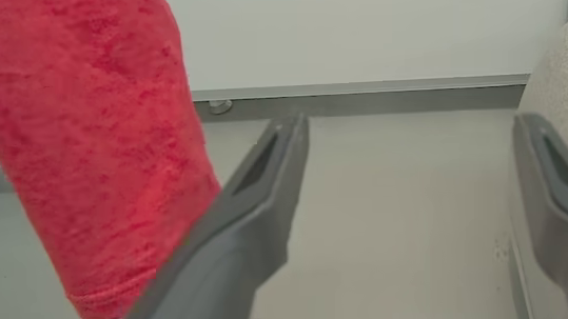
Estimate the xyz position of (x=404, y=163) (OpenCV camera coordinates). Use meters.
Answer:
(0.169, 0.006, 0.737)

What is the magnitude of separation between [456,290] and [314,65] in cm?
39.5

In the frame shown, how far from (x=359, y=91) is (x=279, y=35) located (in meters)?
0.14

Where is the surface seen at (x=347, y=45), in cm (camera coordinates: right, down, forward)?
(9.1, -16.6, 76.4)

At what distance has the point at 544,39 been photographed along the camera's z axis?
68.6 centimetres

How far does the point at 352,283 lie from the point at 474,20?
15.34 inches

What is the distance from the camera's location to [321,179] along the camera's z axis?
754 millimetres

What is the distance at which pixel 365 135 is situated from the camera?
0.81 meters

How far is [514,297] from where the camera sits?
534mm

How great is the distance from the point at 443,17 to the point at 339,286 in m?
0.39

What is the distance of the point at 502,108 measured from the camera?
0.78 m

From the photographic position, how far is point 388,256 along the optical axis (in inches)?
24.59

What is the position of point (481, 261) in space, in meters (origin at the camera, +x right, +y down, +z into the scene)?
(0.222, 0.118, 0.581)

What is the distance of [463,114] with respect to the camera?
0.79 metres

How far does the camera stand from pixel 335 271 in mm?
629

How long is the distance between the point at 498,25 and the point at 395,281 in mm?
379

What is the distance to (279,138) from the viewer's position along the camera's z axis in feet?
0.37

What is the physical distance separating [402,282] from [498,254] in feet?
0.38
